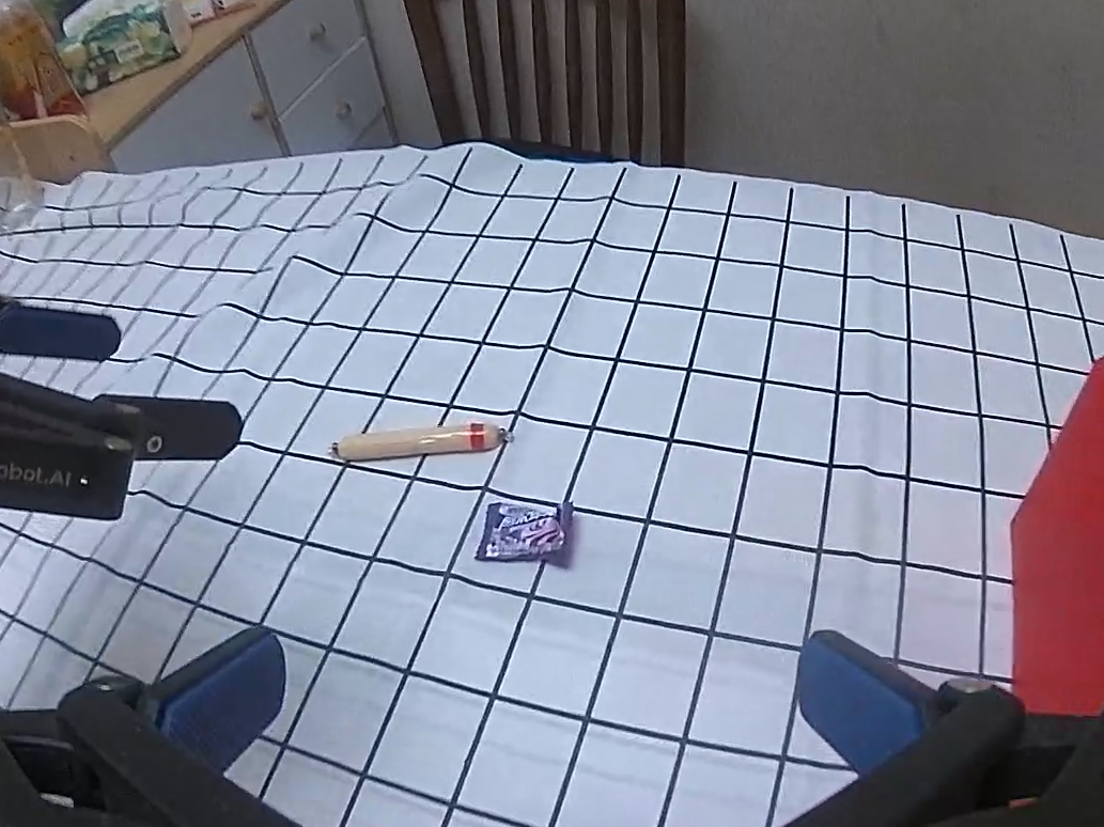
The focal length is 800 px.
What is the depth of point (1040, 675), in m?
0.25
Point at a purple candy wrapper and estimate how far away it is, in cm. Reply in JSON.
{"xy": [516, 531], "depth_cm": 35.0}
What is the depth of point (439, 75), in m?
1.17
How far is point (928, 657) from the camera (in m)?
0.29
